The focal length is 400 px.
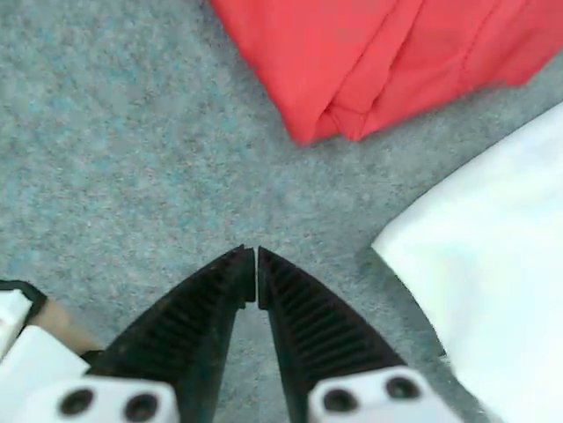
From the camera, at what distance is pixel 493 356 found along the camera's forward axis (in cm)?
20.0

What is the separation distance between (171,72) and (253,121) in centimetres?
3.7

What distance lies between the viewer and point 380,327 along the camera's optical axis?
21.6cm

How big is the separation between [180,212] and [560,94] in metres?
0.177

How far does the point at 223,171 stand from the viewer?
0.175m

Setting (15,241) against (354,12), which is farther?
(15,241)

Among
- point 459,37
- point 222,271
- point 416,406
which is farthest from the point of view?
point 459,37

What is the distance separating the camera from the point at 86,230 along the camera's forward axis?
179 millimetres

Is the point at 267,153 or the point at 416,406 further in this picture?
the point at 267,153

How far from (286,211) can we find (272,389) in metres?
0.108

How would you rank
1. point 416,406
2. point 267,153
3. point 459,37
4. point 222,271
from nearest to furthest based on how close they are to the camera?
point 416,406 < point 222,271 < point 459,37 < point 267,153

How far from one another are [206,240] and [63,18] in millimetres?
104

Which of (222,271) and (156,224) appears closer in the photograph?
(222,271)

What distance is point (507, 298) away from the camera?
0.633ft

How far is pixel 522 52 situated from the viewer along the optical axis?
153 mm

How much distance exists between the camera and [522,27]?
14.7 cm

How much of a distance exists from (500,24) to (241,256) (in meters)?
0.125

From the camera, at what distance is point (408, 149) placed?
17.9 cm

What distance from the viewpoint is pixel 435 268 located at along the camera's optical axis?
0.584 feet

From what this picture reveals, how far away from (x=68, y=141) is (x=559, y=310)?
0.243 metres

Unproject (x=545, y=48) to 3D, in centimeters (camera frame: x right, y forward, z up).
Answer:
(10.3, 15.3, 6.1)

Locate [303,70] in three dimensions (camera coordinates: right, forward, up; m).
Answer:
(0.010, 0.144, 0.049)

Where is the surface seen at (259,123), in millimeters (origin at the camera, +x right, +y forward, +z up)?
(-7, 169, 35)
